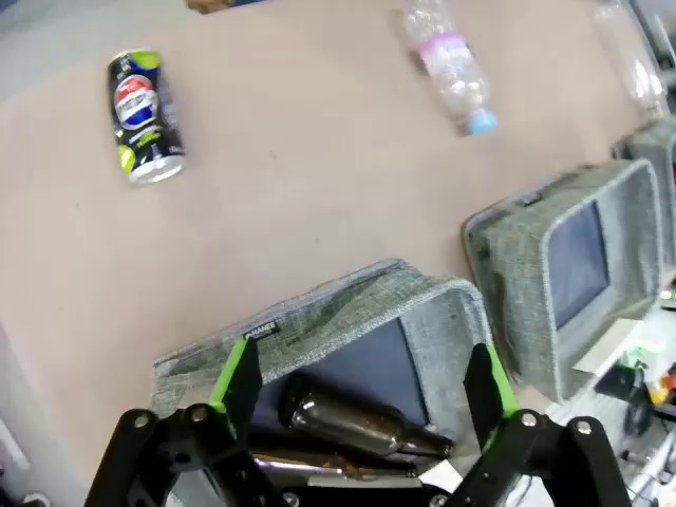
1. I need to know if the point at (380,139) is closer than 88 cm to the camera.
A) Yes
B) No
A
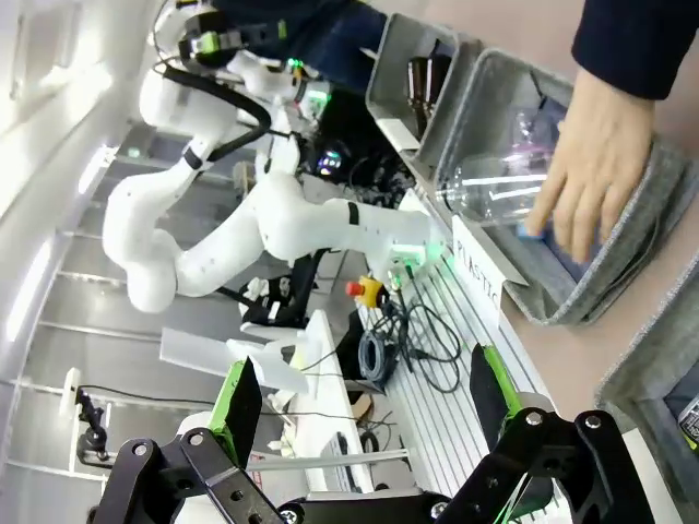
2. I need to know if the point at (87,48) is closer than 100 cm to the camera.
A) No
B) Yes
A
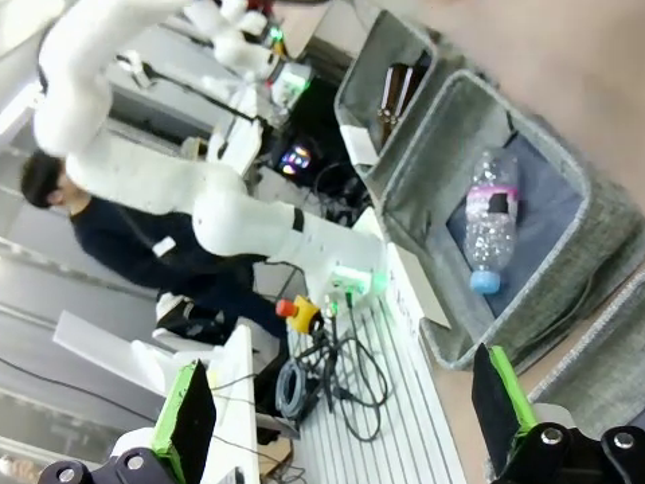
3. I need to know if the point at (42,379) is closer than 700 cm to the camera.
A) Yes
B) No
A
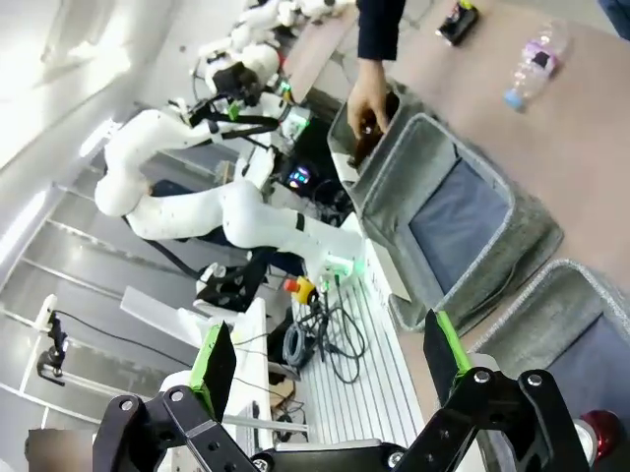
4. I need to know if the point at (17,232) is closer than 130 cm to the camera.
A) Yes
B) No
B
